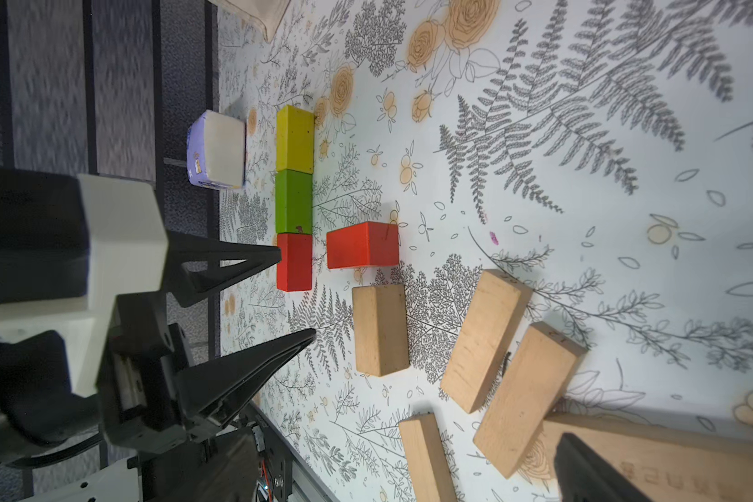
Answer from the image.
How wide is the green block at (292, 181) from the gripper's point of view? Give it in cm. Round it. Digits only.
4
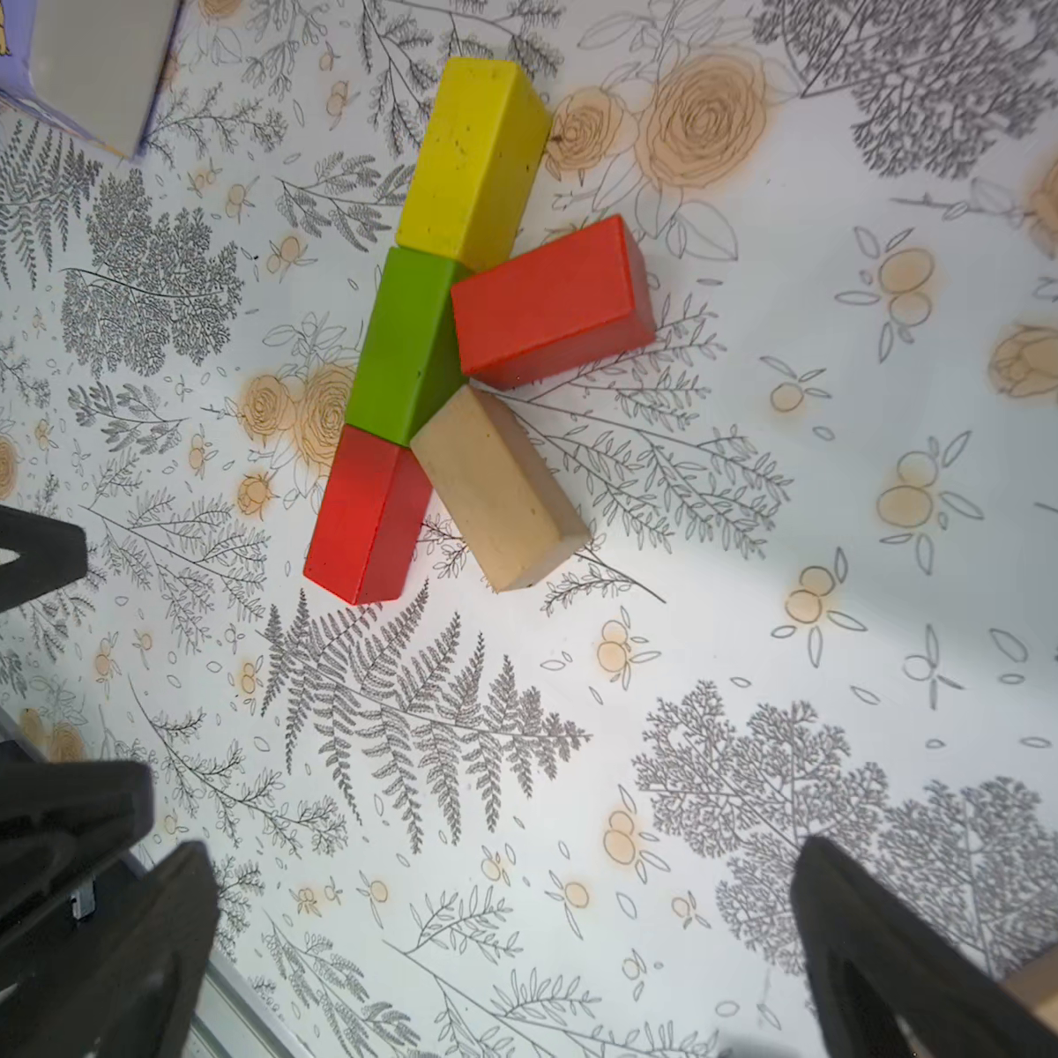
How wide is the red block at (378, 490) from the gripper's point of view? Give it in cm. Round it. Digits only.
4
